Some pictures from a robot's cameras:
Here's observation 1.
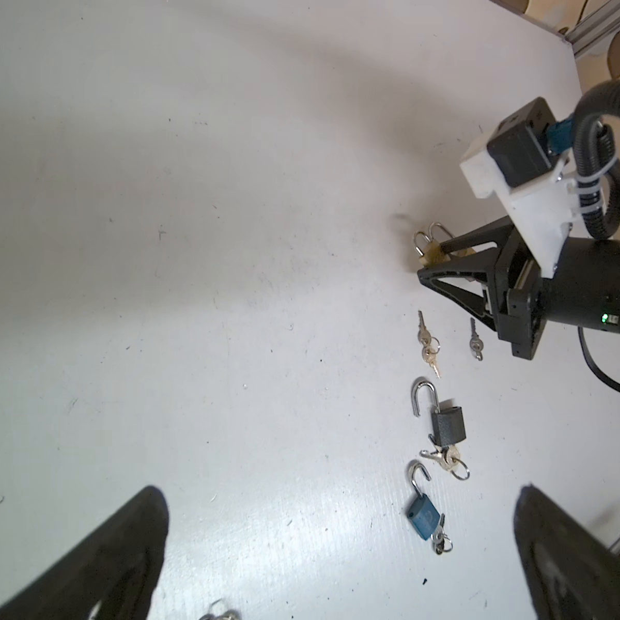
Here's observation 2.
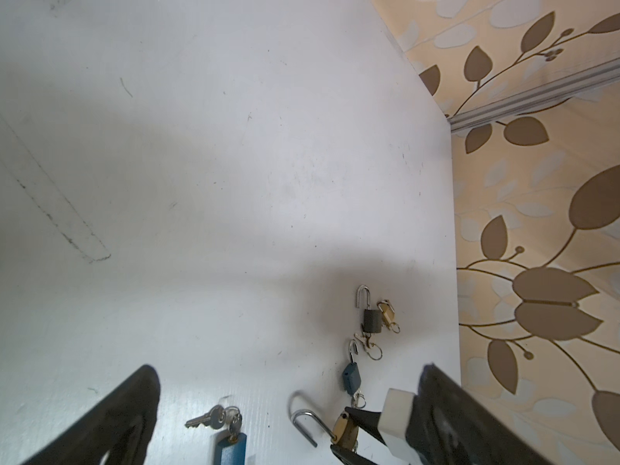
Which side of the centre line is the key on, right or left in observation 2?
left
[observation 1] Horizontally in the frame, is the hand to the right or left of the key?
left
